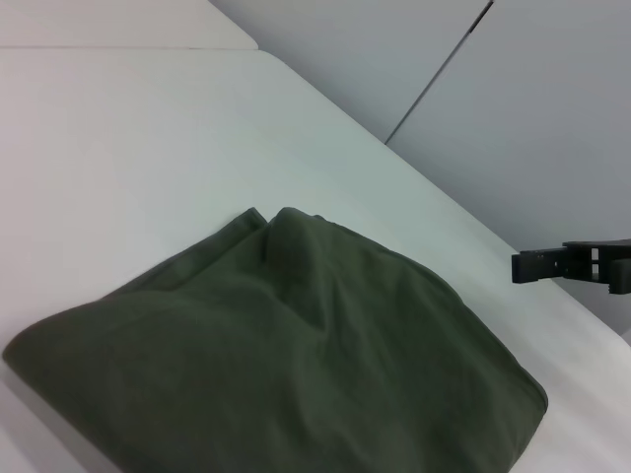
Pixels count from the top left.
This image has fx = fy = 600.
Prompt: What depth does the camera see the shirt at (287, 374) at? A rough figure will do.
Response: The depth is 28 cm.

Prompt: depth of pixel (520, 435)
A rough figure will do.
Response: Its depth is about 35 cm.

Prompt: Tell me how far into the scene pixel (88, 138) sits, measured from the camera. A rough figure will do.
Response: I'd estimate 41 cm.

